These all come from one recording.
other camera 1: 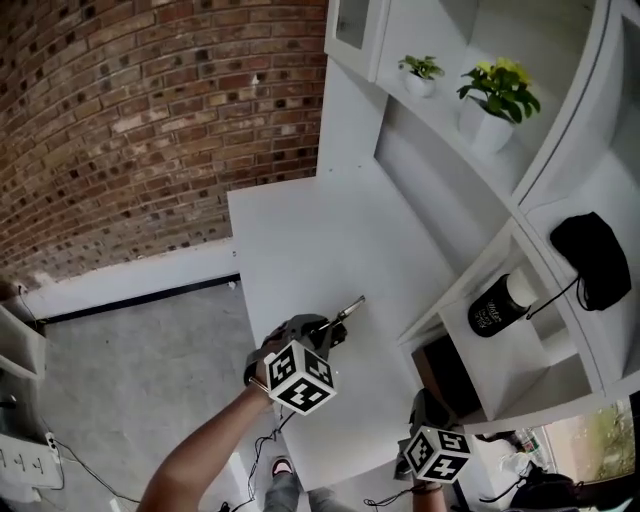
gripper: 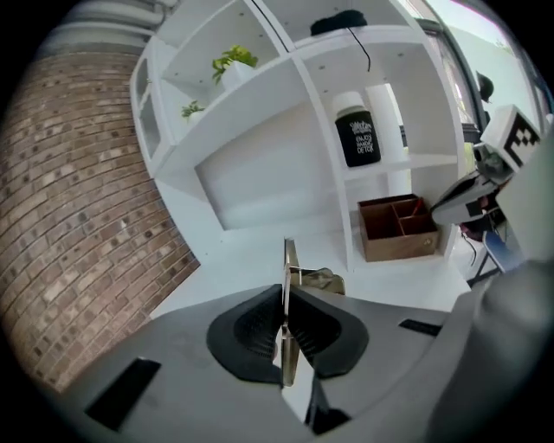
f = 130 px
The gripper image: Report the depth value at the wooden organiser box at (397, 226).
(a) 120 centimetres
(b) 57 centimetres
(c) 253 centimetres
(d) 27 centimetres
d

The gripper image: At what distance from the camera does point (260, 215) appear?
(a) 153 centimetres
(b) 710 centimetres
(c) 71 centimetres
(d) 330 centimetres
c

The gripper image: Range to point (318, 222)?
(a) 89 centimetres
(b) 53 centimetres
b

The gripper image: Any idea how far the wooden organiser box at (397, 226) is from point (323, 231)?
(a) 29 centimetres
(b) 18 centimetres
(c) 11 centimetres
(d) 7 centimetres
a

